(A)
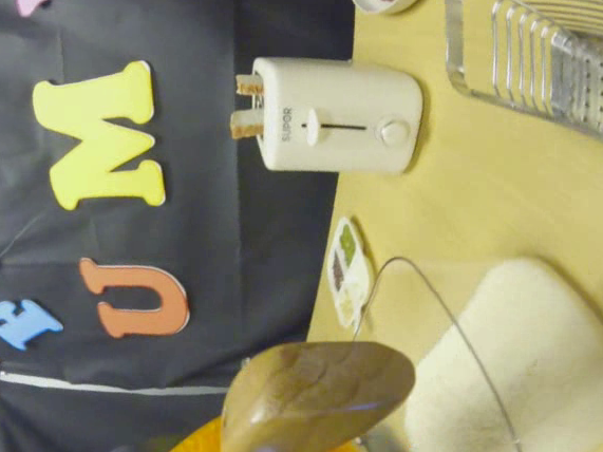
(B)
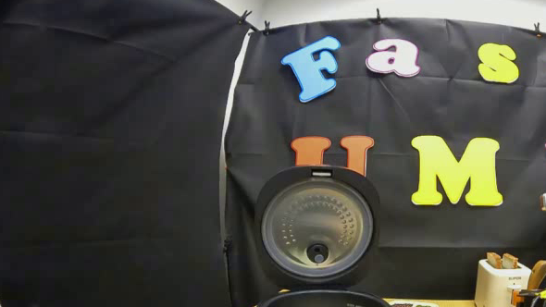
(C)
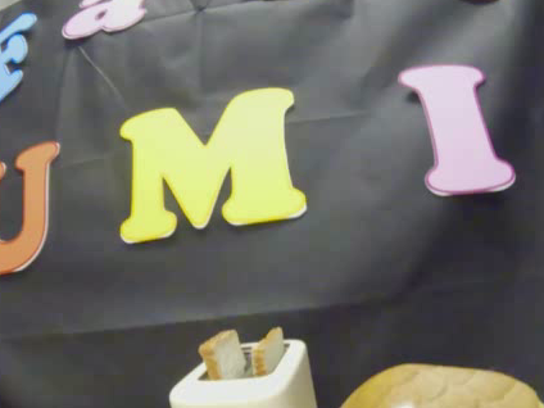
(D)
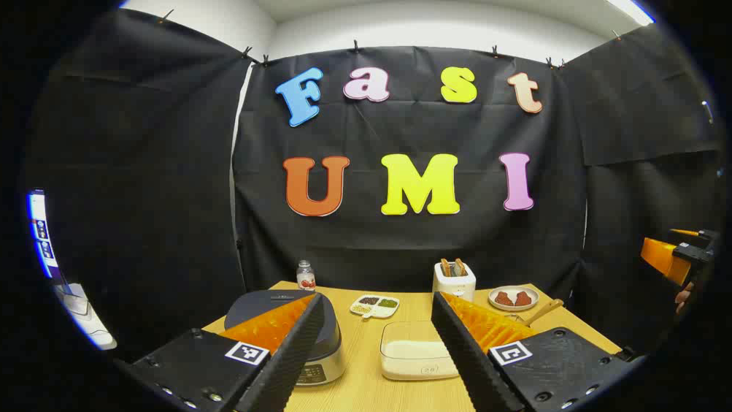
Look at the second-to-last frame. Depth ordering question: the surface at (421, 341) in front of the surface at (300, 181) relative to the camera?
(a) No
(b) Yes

b

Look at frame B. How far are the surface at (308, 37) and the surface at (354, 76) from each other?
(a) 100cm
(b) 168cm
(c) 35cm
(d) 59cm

c

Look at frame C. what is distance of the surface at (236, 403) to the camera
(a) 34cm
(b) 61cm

a

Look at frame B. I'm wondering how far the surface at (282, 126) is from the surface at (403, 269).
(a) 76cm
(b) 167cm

a

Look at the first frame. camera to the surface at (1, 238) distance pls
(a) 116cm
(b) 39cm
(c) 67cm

c

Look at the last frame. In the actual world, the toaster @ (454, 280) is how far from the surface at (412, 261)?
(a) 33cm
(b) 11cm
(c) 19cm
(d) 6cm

a

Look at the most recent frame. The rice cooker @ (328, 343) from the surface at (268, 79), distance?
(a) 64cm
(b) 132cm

b

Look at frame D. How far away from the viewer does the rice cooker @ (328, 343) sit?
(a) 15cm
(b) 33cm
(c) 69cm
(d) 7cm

b

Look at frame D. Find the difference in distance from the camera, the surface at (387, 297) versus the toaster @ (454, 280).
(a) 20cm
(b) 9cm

a

